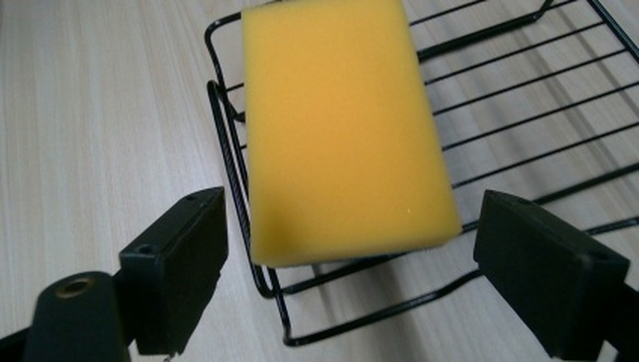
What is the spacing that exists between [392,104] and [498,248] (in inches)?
2.42

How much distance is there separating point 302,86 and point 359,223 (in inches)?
2.26

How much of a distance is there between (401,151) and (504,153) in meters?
0.096

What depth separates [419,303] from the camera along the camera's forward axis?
0.520 feet

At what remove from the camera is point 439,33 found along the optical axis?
20.6 cm

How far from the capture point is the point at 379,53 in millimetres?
128

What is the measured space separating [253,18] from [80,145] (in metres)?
0.153

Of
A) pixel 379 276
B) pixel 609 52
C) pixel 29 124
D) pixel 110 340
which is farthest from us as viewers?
pixel 29 124

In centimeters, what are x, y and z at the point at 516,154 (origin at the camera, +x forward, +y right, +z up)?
(17.7, 10.7, 1.4)

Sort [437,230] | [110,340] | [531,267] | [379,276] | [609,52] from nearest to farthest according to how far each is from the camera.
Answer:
[110,340] → [531,267] → [437,230] → [379,276] → [609,52]

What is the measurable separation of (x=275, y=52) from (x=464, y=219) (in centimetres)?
12.5

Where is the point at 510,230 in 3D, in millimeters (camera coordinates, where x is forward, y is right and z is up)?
(79, 46, -12)

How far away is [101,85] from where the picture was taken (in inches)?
8.91

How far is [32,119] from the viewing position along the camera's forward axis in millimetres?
224

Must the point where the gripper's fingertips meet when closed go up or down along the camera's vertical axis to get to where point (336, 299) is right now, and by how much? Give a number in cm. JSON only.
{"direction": "down", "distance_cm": 5.3}

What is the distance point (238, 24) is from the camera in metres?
0.229

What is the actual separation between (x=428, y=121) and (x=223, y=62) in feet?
0.512

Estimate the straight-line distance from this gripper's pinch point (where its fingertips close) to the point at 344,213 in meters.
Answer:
0.005

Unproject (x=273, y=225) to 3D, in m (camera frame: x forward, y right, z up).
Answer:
(0.112, -0.015, -0.015)

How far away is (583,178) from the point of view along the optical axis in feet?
0.554

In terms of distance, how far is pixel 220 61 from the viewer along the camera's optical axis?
8.68 inches

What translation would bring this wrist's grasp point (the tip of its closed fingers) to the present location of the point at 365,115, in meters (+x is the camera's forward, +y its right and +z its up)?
(0.008, 0.008, 0.030)

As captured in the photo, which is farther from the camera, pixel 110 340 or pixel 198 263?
pixel 198 263

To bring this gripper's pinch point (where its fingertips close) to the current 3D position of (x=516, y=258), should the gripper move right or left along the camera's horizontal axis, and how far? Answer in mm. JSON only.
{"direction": "right", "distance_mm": 38}

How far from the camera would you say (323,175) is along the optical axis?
4.52 inches

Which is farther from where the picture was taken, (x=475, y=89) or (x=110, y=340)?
(x=475, y=89)

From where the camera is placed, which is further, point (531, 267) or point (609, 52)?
point (609, 52)
